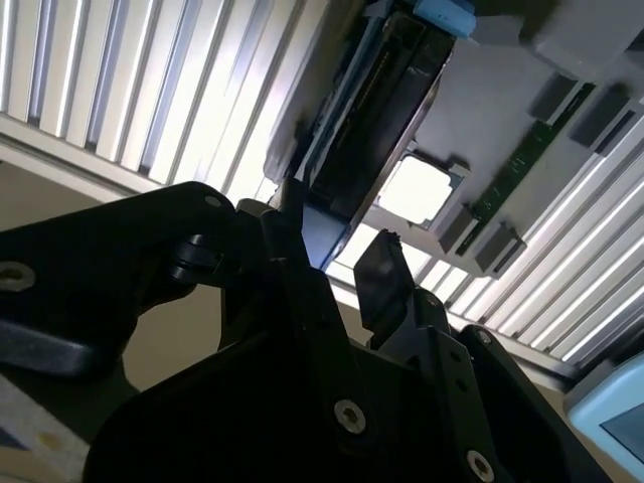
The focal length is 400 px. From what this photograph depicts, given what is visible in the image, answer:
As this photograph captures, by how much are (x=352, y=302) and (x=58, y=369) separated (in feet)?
1.00

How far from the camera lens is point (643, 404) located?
1.170 ft

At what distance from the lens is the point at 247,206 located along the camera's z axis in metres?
0.13

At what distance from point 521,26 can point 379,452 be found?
0.14 m

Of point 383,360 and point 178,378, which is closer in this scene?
point 178,378

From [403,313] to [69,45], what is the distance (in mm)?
280

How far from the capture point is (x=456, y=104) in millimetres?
262

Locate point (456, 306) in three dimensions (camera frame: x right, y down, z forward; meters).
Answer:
(0.122, 0.060, 0.356)

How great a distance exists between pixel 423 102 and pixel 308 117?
0.15m

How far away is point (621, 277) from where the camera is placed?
0.33 meters

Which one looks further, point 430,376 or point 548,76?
point 548,76

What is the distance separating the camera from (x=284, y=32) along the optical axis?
0.25 metres

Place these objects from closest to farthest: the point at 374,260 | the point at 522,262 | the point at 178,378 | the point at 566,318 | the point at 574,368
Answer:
the point at 178,378 → the point at 374,260 → the point at 522,262 → the point at 566,318 → the point at 574,368

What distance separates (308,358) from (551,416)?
0.06 meters

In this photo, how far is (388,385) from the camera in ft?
0.28

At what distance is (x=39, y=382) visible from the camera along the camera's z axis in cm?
6.0

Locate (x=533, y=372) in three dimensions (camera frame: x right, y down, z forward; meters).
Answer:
(0.213, 0.133, 0.394)

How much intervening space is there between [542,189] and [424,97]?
0.21 metres

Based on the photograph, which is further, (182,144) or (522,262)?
(522,262)

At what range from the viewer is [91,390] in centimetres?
6.3

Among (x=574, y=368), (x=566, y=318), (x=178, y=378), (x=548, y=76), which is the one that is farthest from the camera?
(x=574, y=368)

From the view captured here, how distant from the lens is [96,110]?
282 millimetres

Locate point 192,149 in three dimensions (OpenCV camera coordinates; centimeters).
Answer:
(-9.4, -6.6, 29.3)
